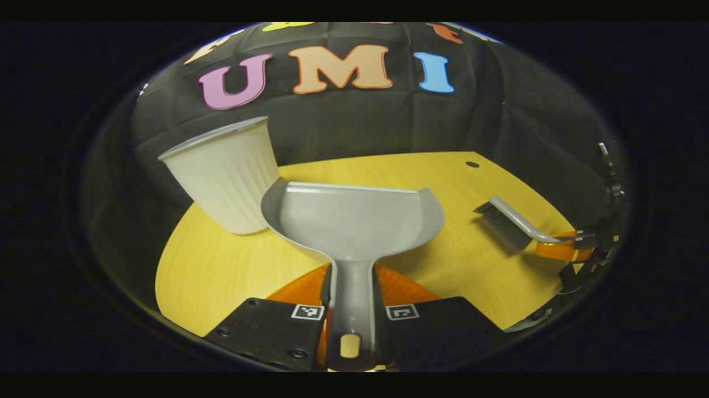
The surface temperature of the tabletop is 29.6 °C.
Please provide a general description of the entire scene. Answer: A gripper with orange fingers holds a grey dustpan over a yellow tabletop, viewed through a fisheye lens. A pale bin stands on the left, and a brush is held by another orange-fingered gripper on the right. Colourful letters are attached to the dark backdrop behind the table.
Give me the range from the camera to the dustpan @ <355, 220>. Report lengths in centimetres. Answer: Depth: 21.1 cm.
I want the one farther from the camera, the desktop @ <446, 266> or pixel <291, 121>. Answer: Pixel <291, 121>, I'd say.
Tell me which of pixel <300, 148> and the garbage bin @ <226, 174> is more distant from the lens. Answer: Pixel <300, 148> is farther.
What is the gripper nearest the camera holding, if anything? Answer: A grey dustpan
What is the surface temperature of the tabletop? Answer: 29.6 °C
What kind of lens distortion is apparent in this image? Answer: Strong fisheye distortion
Determine the distance from the desktop @ <446, 266> to pixel <294, 237>. Report lengths in centimetres. Answer: I'd say 23.2 cm.
